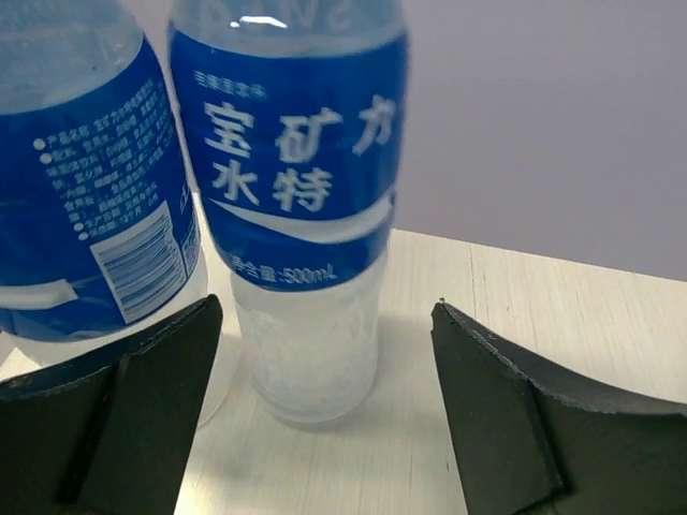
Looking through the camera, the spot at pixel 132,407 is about 89 mm away.
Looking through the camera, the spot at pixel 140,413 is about 92 mm away.
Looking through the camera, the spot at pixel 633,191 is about 278 mm away.
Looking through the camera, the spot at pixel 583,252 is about 316 mm away.
